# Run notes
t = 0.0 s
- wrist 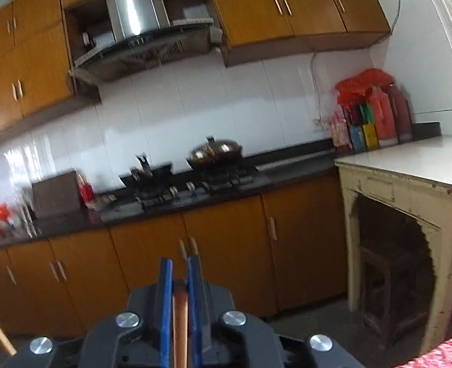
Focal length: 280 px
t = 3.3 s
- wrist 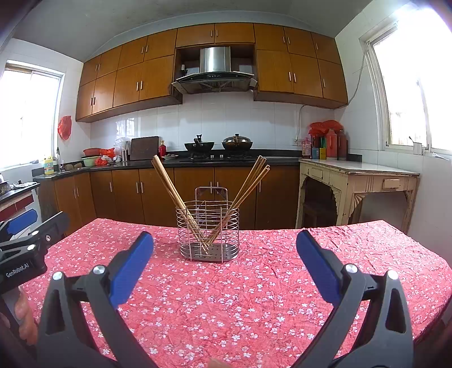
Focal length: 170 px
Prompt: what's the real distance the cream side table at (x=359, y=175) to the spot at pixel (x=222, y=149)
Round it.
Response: 5 feet

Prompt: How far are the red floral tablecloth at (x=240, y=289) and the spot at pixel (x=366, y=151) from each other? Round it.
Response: 6 feet

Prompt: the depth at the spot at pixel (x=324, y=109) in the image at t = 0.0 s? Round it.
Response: 6 feet

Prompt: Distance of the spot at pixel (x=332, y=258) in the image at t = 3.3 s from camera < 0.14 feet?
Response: no

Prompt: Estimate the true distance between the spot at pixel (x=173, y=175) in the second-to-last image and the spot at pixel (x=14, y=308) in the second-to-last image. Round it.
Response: 5 feet

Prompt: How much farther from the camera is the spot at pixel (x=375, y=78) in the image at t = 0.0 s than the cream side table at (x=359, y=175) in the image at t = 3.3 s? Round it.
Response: 3 feet

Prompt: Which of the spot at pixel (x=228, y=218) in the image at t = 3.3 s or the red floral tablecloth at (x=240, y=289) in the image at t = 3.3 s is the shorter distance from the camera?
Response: the red floral tablecloth at (x=240, y=289) in the image at t = 3.3 s

